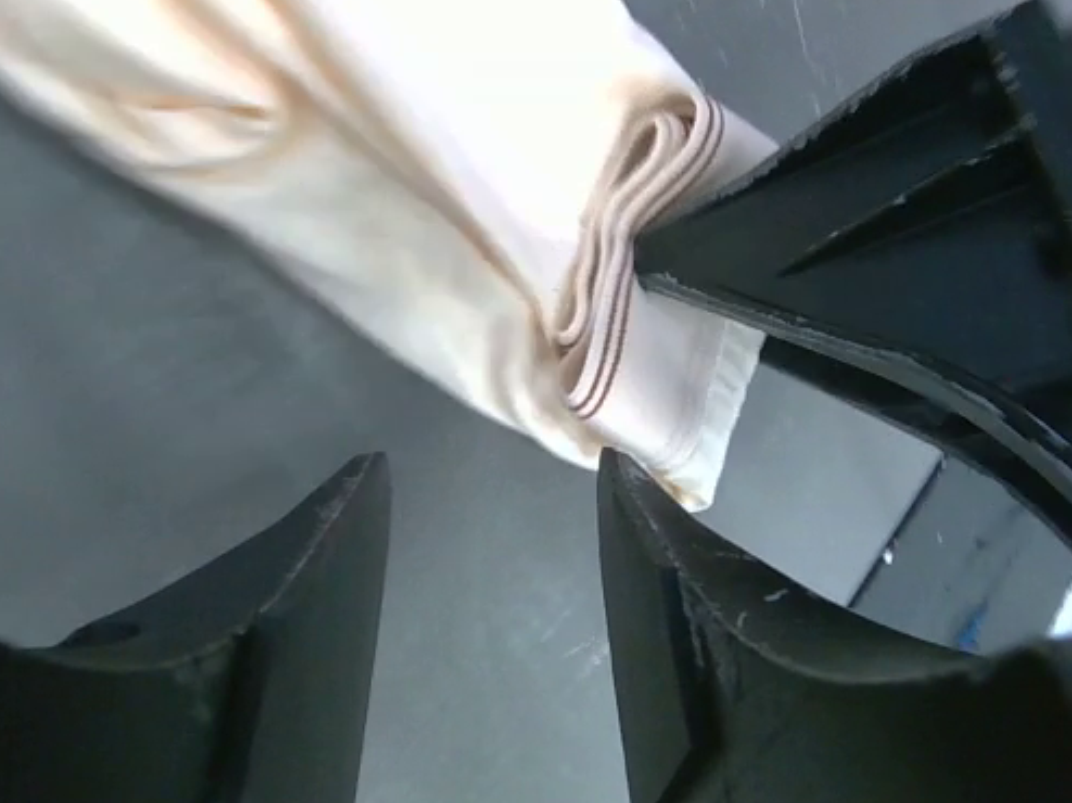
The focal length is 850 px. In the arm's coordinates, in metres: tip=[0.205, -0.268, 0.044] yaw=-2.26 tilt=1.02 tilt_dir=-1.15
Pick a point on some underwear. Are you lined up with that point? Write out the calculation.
Underwear: pixel (389, 105)
Where the gripper would land if lowered straight down: (396, 457)
Error right in the image ≈ -0.018 m
Error up in the image ≈ 0.063 m
Image right, in the arm's axes = (cos(yaw), sin(yaw)) = (cos(-2.26), sin(-2.26)) = (-0.636, -0.772)
Image up, in the arm's axes = (-sin(yaw), cos(yaw)) = (0.772, -0.636)
Move = error right · image right + error up · image up = -0.018 · (-0.636, -0.772) + 0.063 · (0.772, -0.636) = (0.060, -0.026) m
Goal = tip + move = (0.205, -0.268) + (0.060, -0.026) = (0.265, -0.294) m
Distance to move = √(0.060² + (-0.026)²) = 0.065 m
Lined up (within 0.02 m)? 0.065 ≥ 0.02, so no
